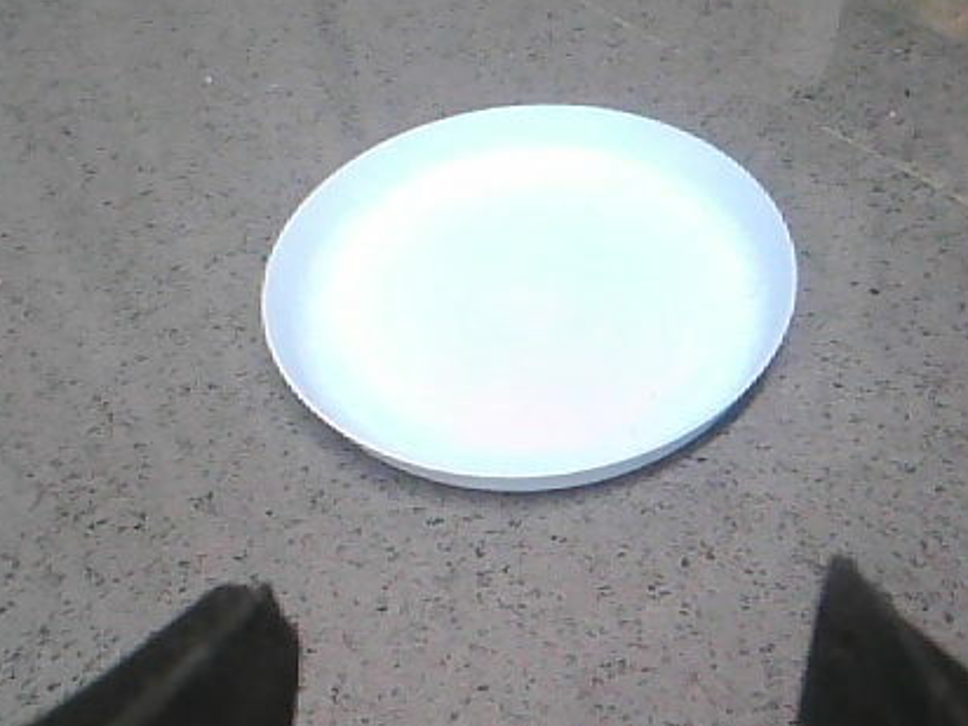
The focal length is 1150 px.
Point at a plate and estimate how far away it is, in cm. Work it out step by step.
Location: (525, 297)
Edge pixels: (264, 298), (795, 298)
Size in the image = 795 − 264 = 531 px
Actual size ≈ 18.0 cm
Depth = focal length × actual size / size in the image = 1150 × 18.0 / 531 = 39.0 cm
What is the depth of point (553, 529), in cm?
35.0
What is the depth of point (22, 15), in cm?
56.7
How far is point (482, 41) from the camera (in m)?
0.526
